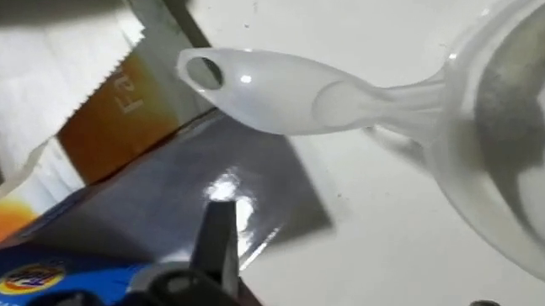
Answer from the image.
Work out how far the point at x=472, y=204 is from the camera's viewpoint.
roughly 346 mm

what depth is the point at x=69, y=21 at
roughly 382 mm

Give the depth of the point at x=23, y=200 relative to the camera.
roughly 310 mm

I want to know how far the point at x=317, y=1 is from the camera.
roughly 352 mm

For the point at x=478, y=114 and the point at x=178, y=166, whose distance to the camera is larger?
the point at x=178, y=166

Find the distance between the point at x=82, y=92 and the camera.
roughly 385 mm

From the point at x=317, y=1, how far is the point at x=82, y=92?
roughly 155 mm

